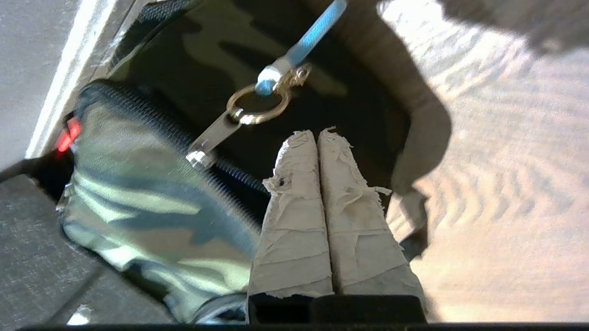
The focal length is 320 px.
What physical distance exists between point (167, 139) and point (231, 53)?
69 mm

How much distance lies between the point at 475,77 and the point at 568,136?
0.264 feet

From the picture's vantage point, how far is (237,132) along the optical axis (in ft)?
0.54

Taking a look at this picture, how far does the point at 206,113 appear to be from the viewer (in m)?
0.16

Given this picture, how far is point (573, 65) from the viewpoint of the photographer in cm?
21.2

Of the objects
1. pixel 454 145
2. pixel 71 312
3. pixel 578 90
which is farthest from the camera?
pixel 71 312

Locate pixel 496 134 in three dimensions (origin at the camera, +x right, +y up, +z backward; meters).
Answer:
(0.164, 0.025, -0.261)

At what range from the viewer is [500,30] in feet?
0.71

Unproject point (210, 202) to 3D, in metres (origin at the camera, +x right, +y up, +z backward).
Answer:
(-0.045, -0.020, -0.172)

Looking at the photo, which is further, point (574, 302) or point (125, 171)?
point (574, 302)

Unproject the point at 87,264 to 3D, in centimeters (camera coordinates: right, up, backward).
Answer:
(-41.5, -19.8, -63.2)

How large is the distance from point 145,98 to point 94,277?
2.165 feet

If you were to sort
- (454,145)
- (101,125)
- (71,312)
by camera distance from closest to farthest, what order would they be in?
(101,125)
(454,145)
(71,312)

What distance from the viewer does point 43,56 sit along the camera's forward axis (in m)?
0.32

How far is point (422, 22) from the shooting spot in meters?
0.23

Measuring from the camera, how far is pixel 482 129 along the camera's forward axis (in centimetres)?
26.4

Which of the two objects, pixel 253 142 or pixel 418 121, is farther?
pixel 418 121

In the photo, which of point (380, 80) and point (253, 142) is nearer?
point (253, 142)

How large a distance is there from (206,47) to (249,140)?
0.205 ft

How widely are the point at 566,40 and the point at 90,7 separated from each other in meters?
0.38

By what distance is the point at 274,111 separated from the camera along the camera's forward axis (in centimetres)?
17.9

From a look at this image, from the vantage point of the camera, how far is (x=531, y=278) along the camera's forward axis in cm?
33.1

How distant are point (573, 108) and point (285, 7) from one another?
217 millimetres
